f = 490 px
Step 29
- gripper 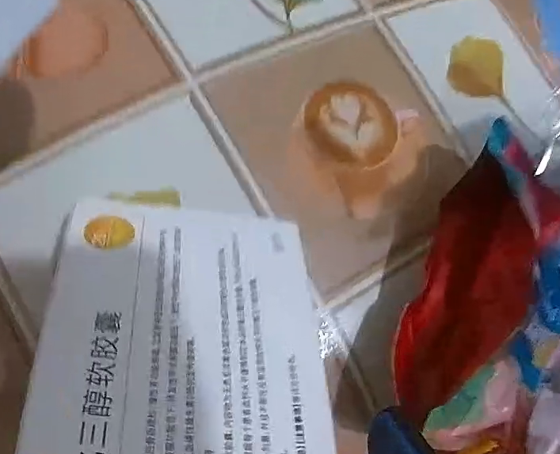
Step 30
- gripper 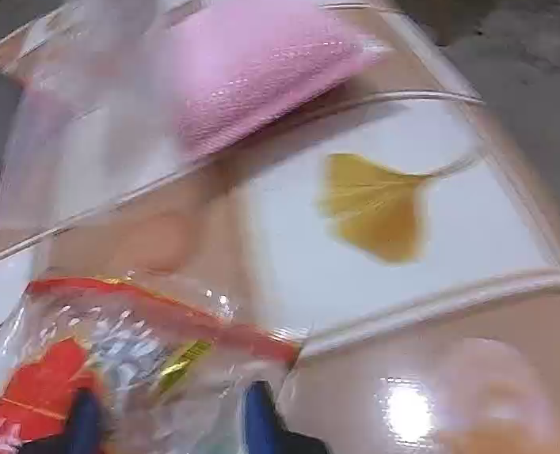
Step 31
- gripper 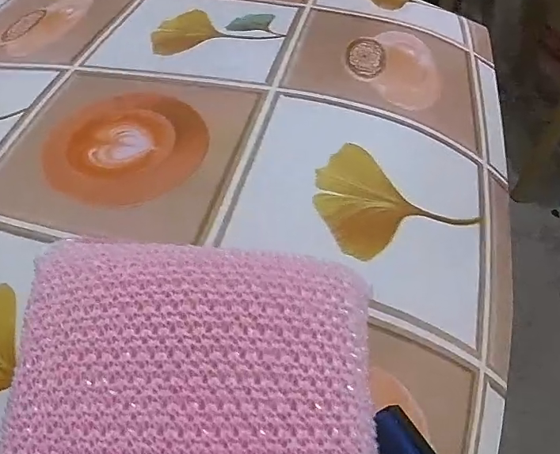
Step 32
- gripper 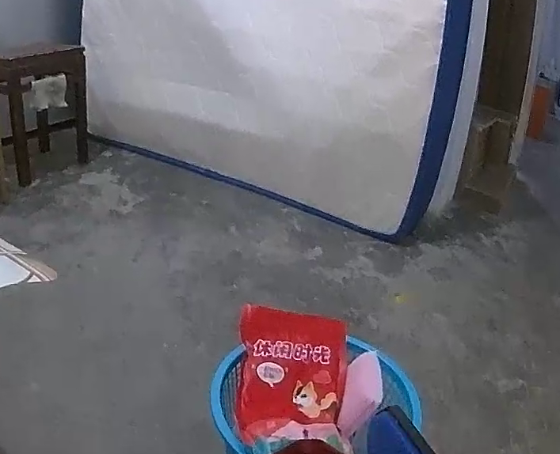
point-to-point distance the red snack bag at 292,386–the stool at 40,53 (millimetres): 1365
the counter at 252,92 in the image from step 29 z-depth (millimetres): 201
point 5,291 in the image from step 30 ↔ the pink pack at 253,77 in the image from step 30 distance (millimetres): 149
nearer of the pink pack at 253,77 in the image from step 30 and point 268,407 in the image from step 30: point 268,407 in the image from step 30
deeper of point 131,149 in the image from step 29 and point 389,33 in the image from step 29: point 389,33 in the image from step 29
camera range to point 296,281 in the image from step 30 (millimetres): 151
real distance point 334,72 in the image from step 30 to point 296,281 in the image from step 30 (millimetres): 82
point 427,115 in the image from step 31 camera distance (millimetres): 210
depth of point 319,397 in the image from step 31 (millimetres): 93
